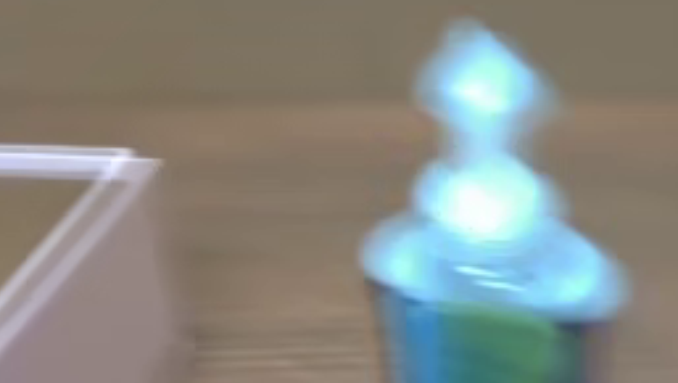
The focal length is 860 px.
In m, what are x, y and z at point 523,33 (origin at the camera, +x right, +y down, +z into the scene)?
(0.133, -0.114, 0.605)

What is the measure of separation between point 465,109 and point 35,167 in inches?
8.69

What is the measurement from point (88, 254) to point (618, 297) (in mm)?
251

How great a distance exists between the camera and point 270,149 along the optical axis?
58.8cm

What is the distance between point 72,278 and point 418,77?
0.376 meters

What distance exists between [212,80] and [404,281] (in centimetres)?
42.2

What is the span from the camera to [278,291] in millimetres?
452

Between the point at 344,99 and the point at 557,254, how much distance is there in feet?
1.276

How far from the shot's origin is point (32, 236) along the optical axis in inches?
16.42

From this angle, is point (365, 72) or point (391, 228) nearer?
point (391, 228)

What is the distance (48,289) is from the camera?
0.998 feet

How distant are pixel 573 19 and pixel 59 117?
395mm

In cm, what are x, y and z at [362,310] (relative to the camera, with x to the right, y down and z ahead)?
(1.2, 5.8, 43.3)

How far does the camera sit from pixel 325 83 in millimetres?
657

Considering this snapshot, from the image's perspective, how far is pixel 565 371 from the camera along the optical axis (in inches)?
11.13

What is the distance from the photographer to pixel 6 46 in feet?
2.271

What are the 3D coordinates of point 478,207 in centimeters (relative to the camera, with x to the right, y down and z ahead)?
(4.4, 0.5, 27.2)

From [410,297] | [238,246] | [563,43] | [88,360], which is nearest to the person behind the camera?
[410,297]

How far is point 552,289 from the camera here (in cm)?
27.3

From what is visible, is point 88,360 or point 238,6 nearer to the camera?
point 88,360

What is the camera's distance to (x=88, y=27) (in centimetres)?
66.9

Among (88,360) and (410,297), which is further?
(88,360)

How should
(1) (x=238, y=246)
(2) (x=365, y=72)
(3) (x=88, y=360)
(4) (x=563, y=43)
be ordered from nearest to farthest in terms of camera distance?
(3) (x=88, y=360) < (1) (x=238, y=246) < (4) (x=563, y=43) < (2) (x=365, y=72)
